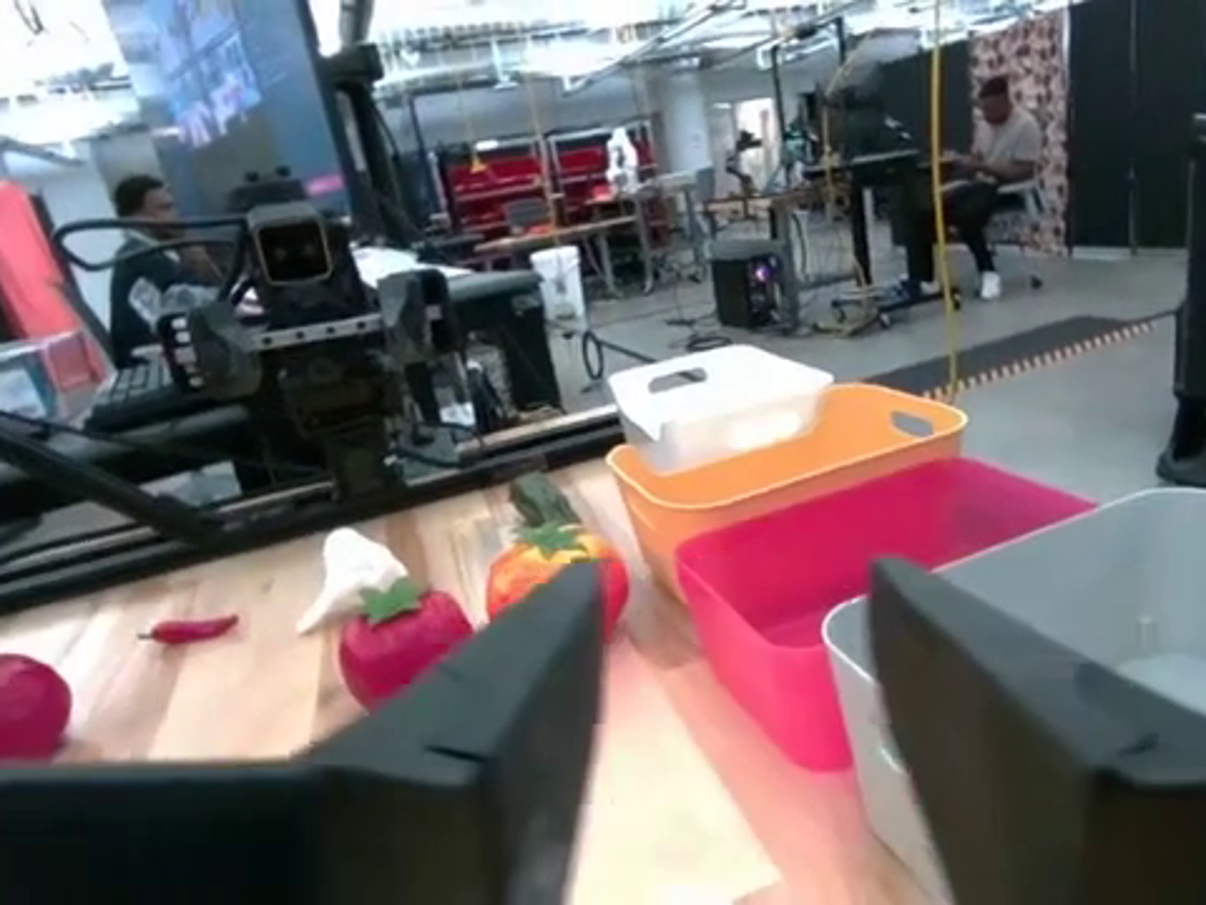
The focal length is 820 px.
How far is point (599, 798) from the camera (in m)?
0.35
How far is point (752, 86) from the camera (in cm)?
502.5
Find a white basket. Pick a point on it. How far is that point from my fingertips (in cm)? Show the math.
Where the fingertips would meet: at (739, 596), depth ≈ 10.9 cm
White basket: at (760, 411), depth ≈ 58.7 cm
Forward = object depth - fingertip depth = 58.7 - 10.9 = 47.8 cm
Right of the fingertips ≈ 6.1 cm
Down from the fingertips ≈ -5.2 cm
Straight-line distance = sqrt(forward^2 + right^2 + down^2) = sqrt(47.8^2 + 6.1^2 + (-5.2)^2) = 48.5 cm
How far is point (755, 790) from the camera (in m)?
0.34
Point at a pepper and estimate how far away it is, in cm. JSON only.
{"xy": [179, 629], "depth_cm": 55.0}
